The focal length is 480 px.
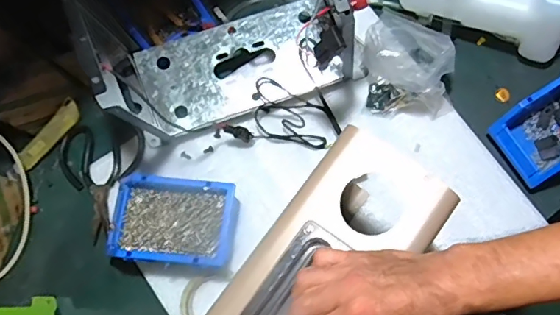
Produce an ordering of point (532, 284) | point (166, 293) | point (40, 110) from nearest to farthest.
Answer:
point (532, 284)
point (166, 293)
point (40, 110)

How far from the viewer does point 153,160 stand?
78.6cm

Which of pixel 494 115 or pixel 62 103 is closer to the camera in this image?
pixel 494 115

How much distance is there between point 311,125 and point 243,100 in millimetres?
107

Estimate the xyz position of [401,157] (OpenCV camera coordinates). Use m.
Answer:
(0.192, 0.001, 0.724)

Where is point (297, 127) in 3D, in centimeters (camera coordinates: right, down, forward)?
(3.2, -4.5, 75.1)

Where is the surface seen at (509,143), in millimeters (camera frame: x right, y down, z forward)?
(348, -23, 675)

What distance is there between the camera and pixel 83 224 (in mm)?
795

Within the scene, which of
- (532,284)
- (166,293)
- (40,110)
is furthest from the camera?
(40,110)

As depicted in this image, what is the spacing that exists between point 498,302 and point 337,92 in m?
0.48

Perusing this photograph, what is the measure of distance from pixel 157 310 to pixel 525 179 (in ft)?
1.90

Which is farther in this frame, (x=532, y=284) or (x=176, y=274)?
(x=176, y=274)

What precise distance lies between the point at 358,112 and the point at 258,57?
0.19 metres

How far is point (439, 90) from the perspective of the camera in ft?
2.27

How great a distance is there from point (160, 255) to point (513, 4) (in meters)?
0.60

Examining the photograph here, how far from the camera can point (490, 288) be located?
1.157 feet

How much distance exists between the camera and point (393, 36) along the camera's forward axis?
76.4cm

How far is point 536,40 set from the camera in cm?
67.9

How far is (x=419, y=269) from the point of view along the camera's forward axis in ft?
1.26

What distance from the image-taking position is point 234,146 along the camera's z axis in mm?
769

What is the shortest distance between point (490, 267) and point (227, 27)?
0.55 meters

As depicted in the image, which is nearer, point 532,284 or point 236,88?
point 532,284

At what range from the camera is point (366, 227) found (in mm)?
699
